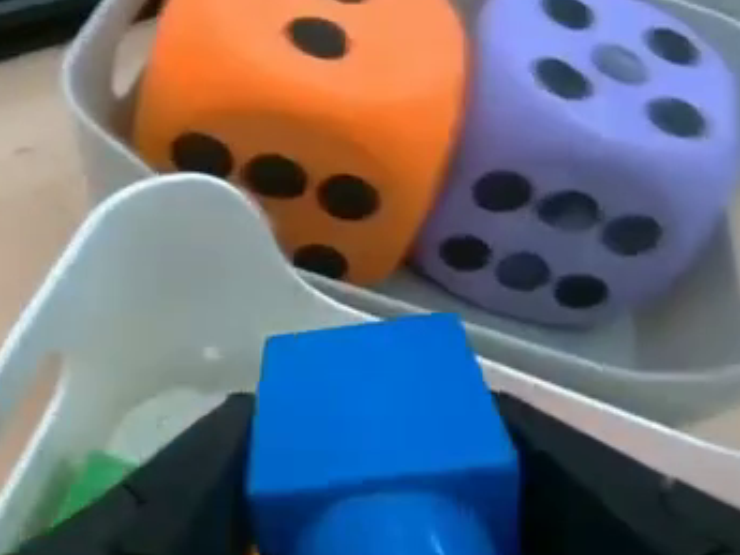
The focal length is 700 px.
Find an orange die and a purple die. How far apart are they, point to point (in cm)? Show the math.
Orange die: at (301, 95), depth ≈ 16.0 cm
Purple die: at (597, 168), depth ≈ 18.0 cm
Offset across the image ≈ 7.8 cm
Depth offset = 18.0 - 16.0 = 2.0 cm
Total distance = √(offset across the image² + depth offset²) = √(7.8² + 2.0²) = 8.1 cm
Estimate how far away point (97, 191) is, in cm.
16.4
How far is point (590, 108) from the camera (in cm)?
18.1
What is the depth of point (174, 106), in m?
0.165
